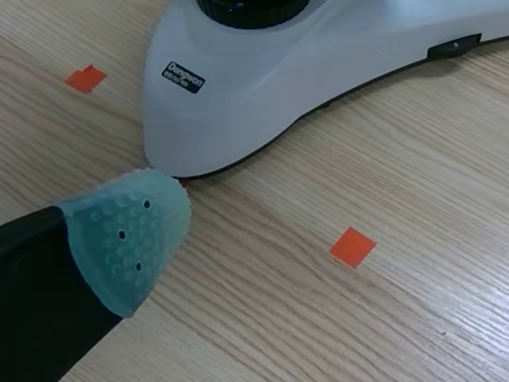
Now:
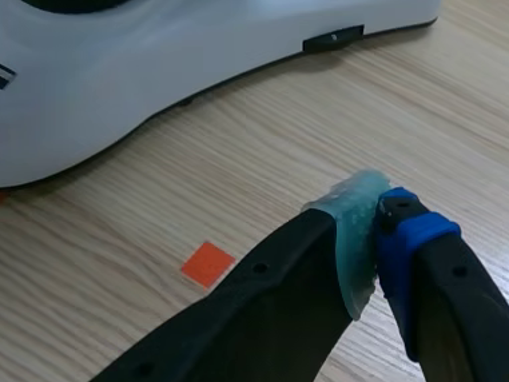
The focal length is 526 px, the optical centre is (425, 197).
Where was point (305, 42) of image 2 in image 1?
[429, 49]
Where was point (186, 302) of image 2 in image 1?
[336, 279]
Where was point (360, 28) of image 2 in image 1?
[477, 36]
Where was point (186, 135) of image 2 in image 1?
[327, 134]
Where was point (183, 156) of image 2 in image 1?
[326, 153]
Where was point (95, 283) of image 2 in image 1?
[260, 261]
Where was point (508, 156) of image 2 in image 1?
out of view
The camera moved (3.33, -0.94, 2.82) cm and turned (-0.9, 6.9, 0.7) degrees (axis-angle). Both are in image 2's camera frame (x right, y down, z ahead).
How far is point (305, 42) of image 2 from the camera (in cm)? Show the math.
Match in image 1: (429, 49)
Lens distortion: small
Corrected for the turn = (429, 49) rotated by (0.9, -6.9, -0.7) degrees = (363, 39)
Disparity in x = 363 - 305 = 58 px
Pixels from centre = 363 - 425 = -62 px
Depth = (focal length * move right - pixels from centre * move ahead) / disparity = (526 * 3.33 - (-62) * 2.82) / 58 = (1751.58 - (-174.84)) / 58 = 1926.42 / 58 = 33.2 cm
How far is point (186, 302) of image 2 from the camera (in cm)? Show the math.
Match in image 1: (336, 279)
Lens distortion: small
Corrected for the turn = (336, 279) rotated by (0.9, -6.9, -0.7) degrees = (270, 274)
Disparity in x = 270 - 186 = 84 px
Pixels from centre = 270 - 425 = -155 px
Depth = (focal length * move right - pixels from centre * move ahead) / disparity = (526 * 3.33 - (-155) * 2.82) / 84 = (1751.58 - (-437.1)) / 84 = 2188.68 / 84 = 26.1 cm
